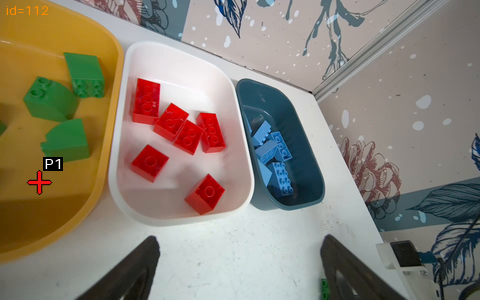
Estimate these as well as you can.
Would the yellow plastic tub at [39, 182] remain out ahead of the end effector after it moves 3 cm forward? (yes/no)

yes

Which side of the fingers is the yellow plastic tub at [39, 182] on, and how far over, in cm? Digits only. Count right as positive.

-19.7

